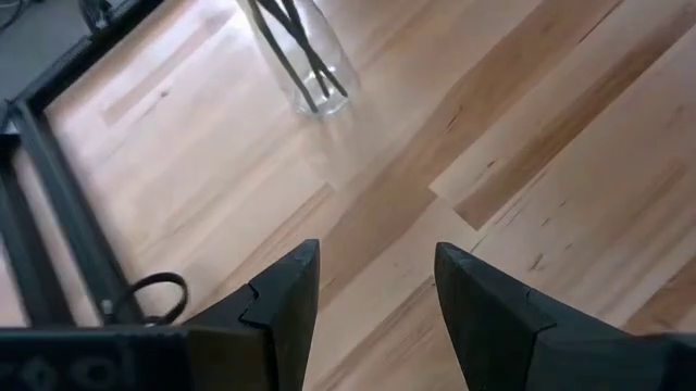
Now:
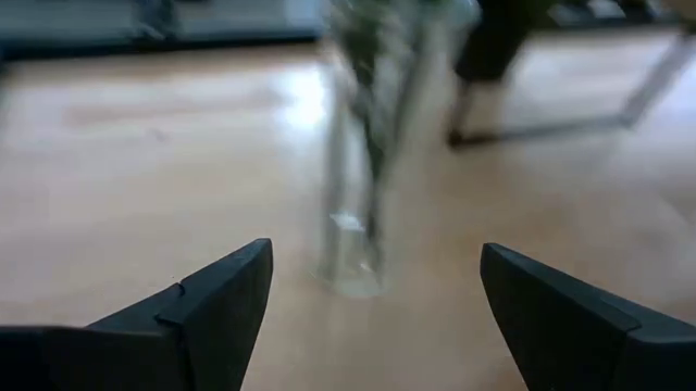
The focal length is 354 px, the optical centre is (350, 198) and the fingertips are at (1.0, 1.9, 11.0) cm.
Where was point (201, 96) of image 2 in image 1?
[169, 49]
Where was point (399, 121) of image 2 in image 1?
out of view
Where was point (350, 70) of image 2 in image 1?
out of view
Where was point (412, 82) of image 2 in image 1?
out of view
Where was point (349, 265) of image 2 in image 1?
[322, 96]
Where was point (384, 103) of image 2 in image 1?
out of view
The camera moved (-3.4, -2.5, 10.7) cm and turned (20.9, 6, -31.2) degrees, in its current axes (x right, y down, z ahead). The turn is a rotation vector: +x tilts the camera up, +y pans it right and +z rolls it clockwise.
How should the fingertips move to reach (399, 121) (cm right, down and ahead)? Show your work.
Match in image 1: out of view, so can't triangulate
Depth by eye ≈ 12.7 cm
Right of the camera = (x - centre x) × depth / focal length = (399 - 350) × 12.7 / 354 = 1.8 cm
Down from the camera = (y - centre y) × depth / focal length = (121 - 198) × 12.7 / 354 = -2.8 cm
From the fingertips = (right, down, depth) - fingertips = (1.8, -2.8, 12.7) - (1.0, 1.9, 11.0) = (0.8, -4.7, 1.7) cm
Is that point where the fingertips would close? no
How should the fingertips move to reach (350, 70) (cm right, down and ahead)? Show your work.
Match in image 1: out of view, so can't triangulate
Depth by eye ≈ 11.0 cm
Right of the camera = (x - centre x) × depth / focal length = (350 - 350) × 11.0 / 354 = 0.0 cm
Down from the camera = (y - centre y) × depth / focal length = (70 - 198) × 11.0 / 354 = -4.0 cm
From the fingertips = (right, down, depth) - fingertips = (0.0, -4.0, 11.0) - (1.0, 1.9, 11.0) = (-1.0, -5.9, 0.0) cm
Is that point where the fingertips would close? no
